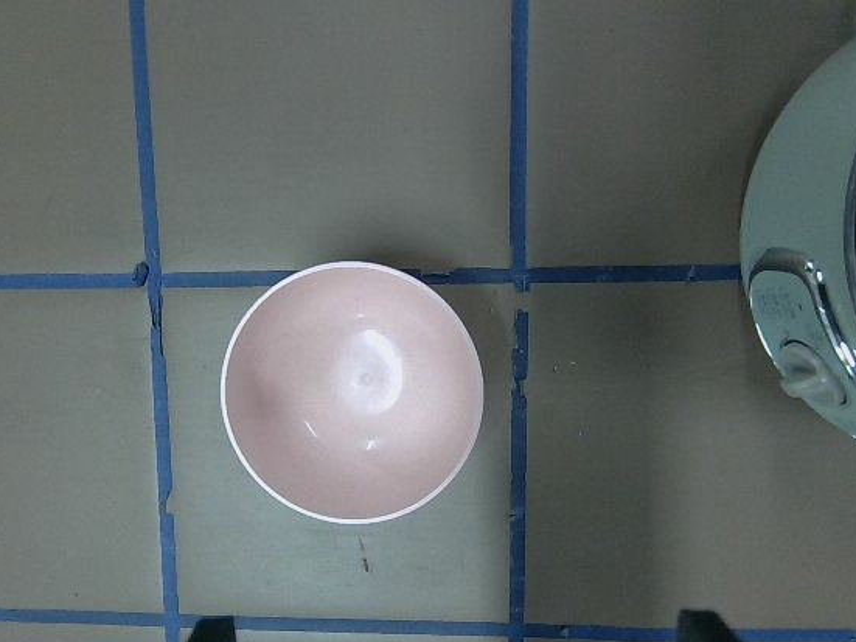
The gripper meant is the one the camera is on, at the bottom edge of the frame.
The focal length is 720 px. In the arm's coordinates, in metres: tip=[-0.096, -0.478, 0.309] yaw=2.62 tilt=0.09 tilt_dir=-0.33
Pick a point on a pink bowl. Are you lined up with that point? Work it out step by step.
Pink bowl: pixel (353, 394)
Spot straight below the gripper: (455, 417)
Gap right in the image ~ -0.067 m
Gap up in the image ~ 0.008 m
Image right, in the arm's axes = (cos(yaw), sin(yaw)) = (cos(2.62), sin(2.62)) = (-0.867, 0.498)
Image up, in the arm's axes = (-sin(yaw), cos(yaw)) = (-0.498, -0.867)
Move = gap right * image right + gap up * image up = -0.067 * (-0.867, 0.498) + 0.008 * (-0.498, -0.867) = (0.054, -0.040) m
Goal = tip + move = (-0.096, -0.478) + (0.054, -0.040) = (-0.042, -0.518) m
Length of the move = sqrt(0.054**2 + (-0.040)**2) = 0.067 m
Lined up (within 0.02 m)? 0.067 >= 0.02, so no
